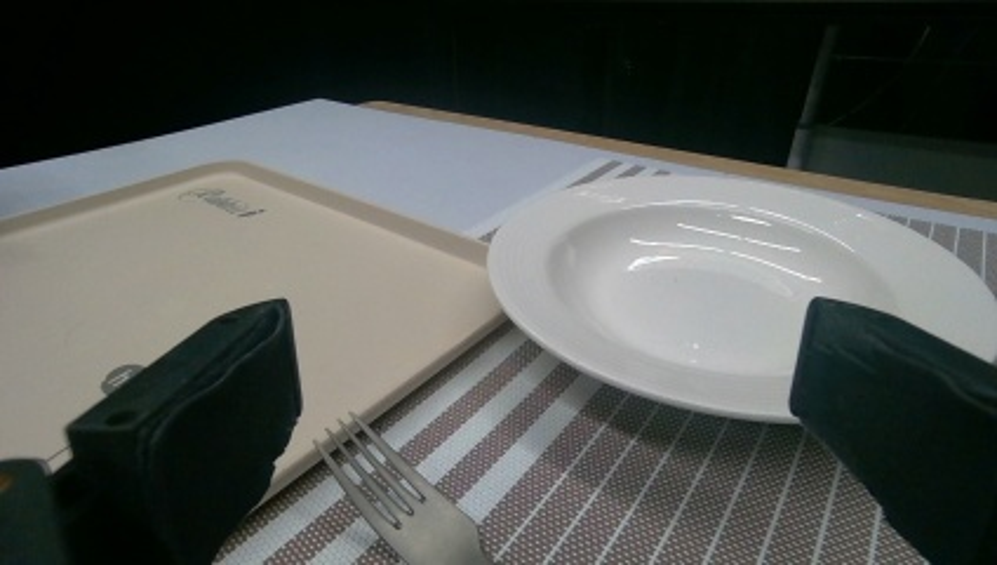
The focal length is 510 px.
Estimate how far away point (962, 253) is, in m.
0.32
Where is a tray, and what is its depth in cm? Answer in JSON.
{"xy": [217, 238], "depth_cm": 36.1}
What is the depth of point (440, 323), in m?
0.26
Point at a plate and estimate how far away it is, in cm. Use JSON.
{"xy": [659, 274], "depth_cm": 28.6}
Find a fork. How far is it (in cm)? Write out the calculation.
Location: (412, 516)
Opposite edges: (377, 529), (423, 479)
Size in the image = √((423 − 377)² + (529 − 479)²) = 68 px
Real size ≈ 2.2 cm
Distance = focal length × real size / size in the image = 510 × 2.2 / 68 = 16.5 cm
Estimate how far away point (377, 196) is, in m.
0.42
